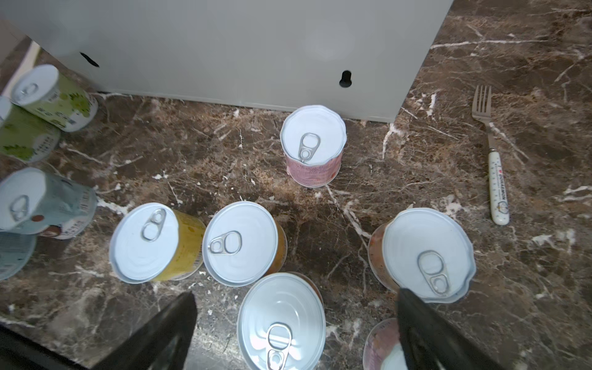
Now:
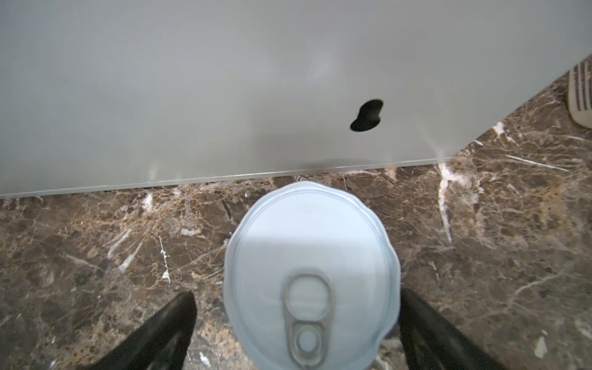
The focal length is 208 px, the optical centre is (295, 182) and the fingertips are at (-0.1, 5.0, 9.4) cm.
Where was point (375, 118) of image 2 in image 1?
[349, 80]
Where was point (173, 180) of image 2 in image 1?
[250, 103]
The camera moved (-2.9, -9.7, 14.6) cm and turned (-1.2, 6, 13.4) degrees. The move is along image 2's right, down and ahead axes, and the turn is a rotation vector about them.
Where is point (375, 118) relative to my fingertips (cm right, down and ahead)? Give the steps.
In image 1: (349, 80)
Lens distortion: small
Corrected for the turn = (349, 80) rotated by (1.2, -6, -13.4) degrees = (302, 69)
Parallax in x = 302 - 375 = -73 px
Pixels from centre = 302 - 295 = 7 px
Depth = (focal length * move right - pixels from centre * move ahead) / parallax = (208 * (-2.9) - 7 * 14.6) / (-73) = (-603.2 - 102.2) / (-73) = -705.4 / (-73) = 9.7 cm
Right of the camera ~ 3.7 cm
Down from the camera ~ -2.8 cm
Offset = (right, down, depth) - fingertips = (3.7, -2.8, 9.7) - (-0.1, 5.0, 9.4) = (3.8, -7.8, 0.3) cm
Would the fingertips close on that exact spot? no
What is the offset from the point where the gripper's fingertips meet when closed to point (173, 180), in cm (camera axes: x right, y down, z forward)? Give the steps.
In image 1: (250, 103)
Lens distortion: small, but non-square pixels can throw off triangulation
Depth ~ 16.3 cm
Right of the camera = (x - centre x) * depth / focal length = (173 - 295) * 16.3 / 208 = -9.6 cm
Down from the camera = (y - centre y) * depth / focal length = (180 - 182) * 16.3 / 208 = -0.2 cm
Offset = (right, down, depth) - fingertips = (-9.6, -0.2, 16.3) - (-0.1, 5.0, 9.4) = (-9.5, -5.2, 6.9) cm
Would the fingertips close on that exact spot? no
